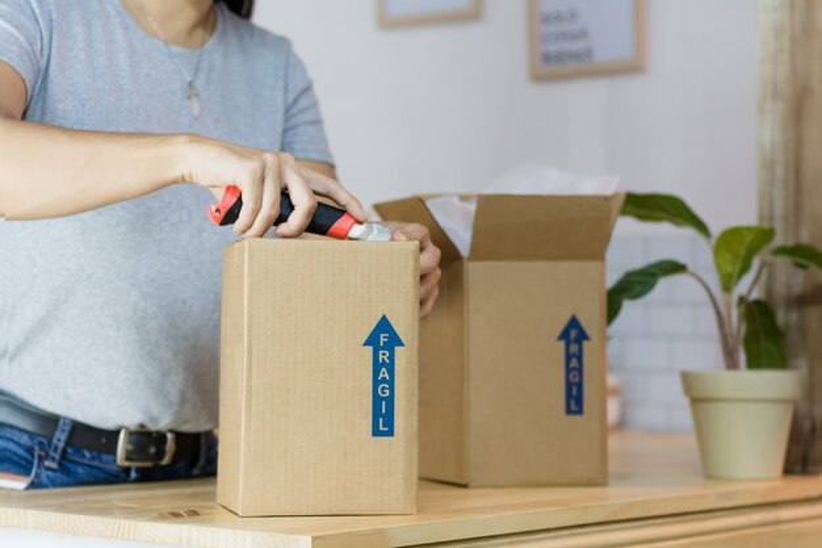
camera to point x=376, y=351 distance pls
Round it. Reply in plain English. Around 6 ft.
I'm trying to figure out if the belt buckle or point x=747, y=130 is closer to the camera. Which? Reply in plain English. Looks like the belt buckle.
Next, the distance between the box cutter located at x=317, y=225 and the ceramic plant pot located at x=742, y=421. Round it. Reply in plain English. approx 2 ft
